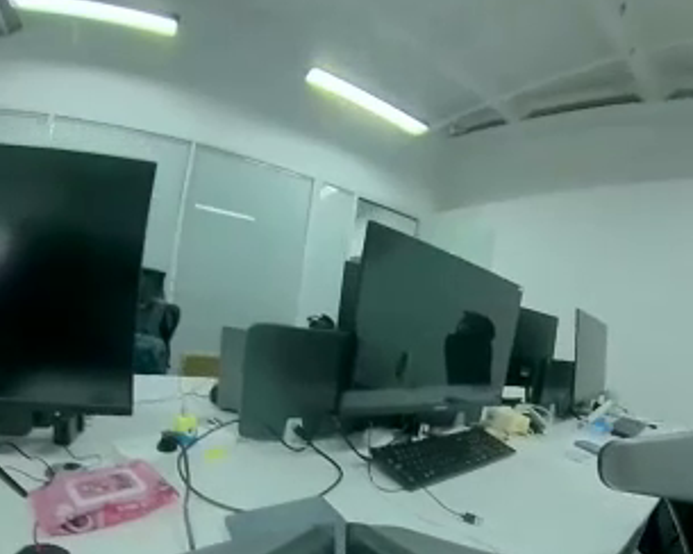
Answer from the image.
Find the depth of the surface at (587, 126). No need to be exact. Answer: about 11 feet
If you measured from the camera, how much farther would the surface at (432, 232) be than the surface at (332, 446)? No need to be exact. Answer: about 13 feet
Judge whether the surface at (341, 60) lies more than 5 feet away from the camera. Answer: yes
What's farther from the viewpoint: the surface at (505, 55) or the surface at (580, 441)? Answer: the surface at (505, 55)
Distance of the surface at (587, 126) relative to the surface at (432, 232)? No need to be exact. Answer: about 7 feet
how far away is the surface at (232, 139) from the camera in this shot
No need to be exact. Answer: about 11 feet
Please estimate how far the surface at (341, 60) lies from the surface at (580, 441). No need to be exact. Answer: about 13 feet
